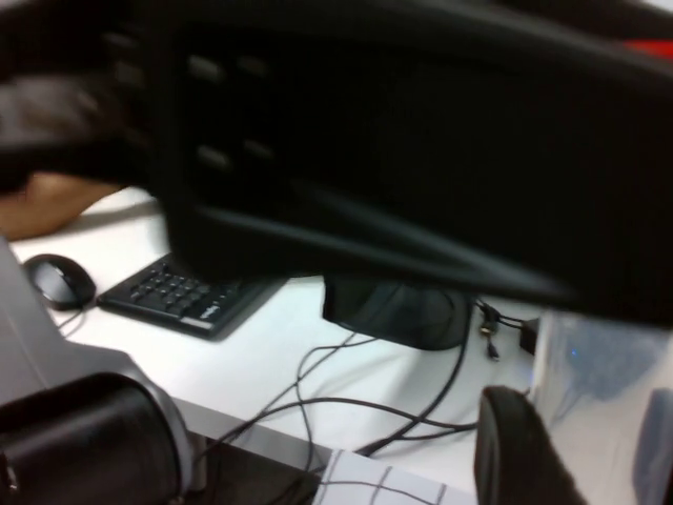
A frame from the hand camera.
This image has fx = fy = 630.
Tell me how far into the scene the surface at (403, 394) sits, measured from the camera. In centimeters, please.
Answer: I'd estimate 54.9 centimeters.
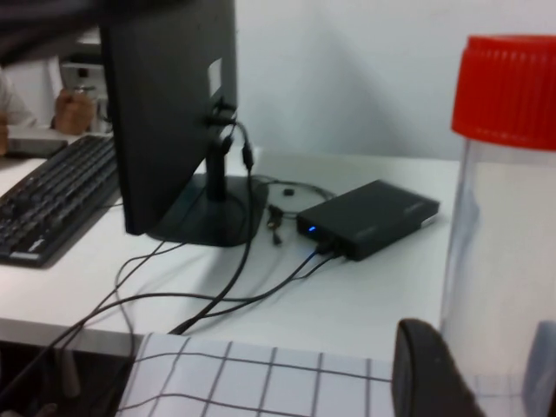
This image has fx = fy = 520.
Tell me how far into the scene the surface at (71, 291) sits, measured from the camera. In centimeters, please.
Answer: I'd estimate 55.8 centimeters.
